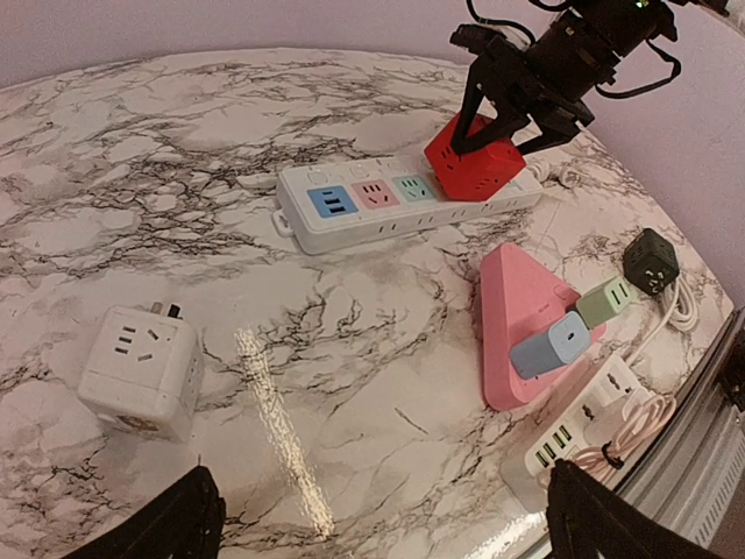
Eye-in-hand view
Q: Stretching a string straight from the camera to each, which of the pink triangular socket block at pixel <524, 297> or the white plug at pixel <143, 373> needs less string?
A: The white plug
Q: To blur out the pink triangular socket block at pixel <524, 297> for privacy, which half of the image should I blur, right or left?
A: Right
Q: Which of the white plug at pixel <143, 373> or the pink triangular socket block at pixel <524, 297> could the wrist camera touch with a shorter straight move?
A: The white plug
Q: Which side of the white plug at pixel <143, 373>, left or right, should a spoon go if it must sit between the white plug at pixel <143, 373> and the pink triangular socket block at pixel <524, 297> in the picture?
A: Right
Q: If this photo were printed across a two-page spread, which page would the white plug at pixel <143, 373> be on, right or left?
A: Left
